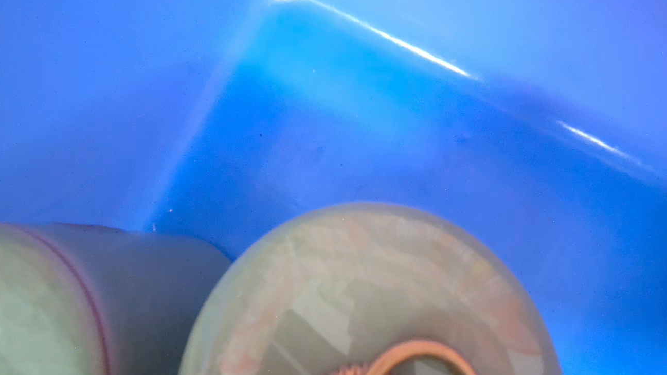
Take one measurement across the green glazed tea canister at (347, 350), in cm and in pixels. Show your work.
Physical size ≈ 7.2 cm
Edge pixels: (186, 350), (554, 350)
Apparent size = 554 − 186 = 368 px
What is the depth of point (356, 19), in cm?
17.4
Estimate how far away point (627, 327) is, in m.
0.14
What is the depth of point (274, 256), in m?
0.07
